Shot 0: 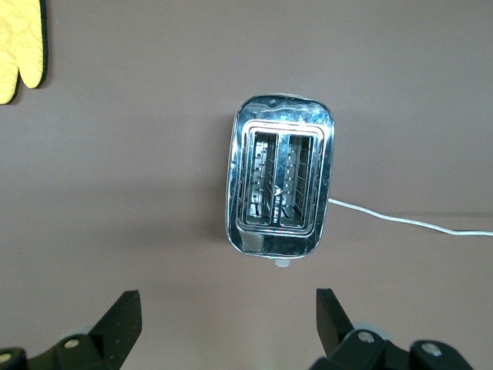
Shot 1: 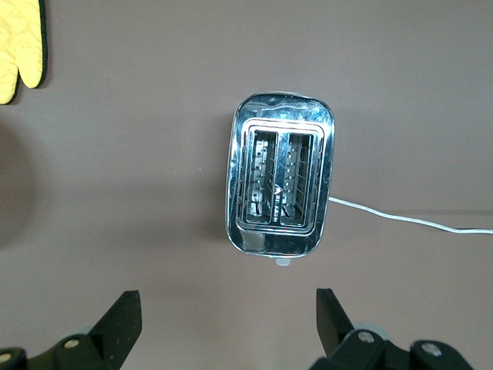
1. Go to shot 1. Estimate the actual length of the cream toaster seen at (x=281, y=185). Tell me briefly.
My estimate is 0.246 metres.
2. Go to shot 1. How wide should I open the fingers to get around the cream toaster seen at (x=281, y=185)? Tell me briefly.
0.156 metres
